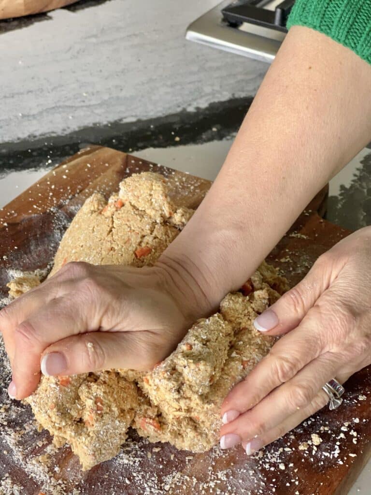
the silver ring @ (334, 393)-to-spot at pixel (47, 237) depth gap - 122 mm
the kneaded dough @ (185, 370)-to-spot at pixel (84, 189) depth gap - 191 mm
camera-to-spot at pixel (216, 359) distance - 540 mm
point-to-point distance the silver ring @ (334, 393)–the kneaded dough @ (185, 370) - 100 mm
